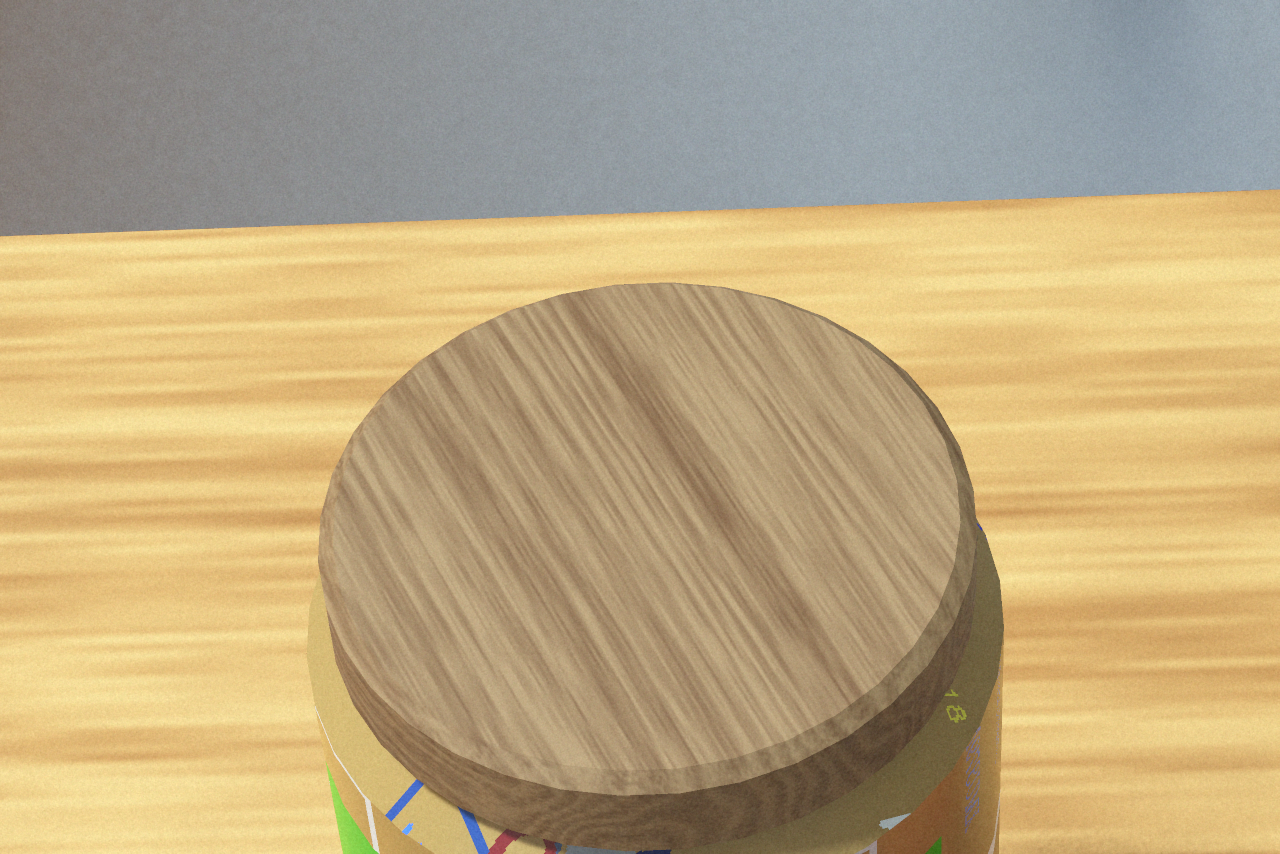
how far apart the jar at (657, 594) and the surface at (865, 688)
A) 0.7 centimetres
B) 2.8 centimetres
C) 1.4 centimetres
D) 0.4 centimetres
B
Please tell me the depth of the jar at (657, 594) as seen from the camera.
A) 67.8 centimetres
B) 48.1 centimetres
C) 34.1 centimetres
B
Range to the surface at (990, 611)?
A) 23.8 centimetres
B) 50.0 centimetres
B
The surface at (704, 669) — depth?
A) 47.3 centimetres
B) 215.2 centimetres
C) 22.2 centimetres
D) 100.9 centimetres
A
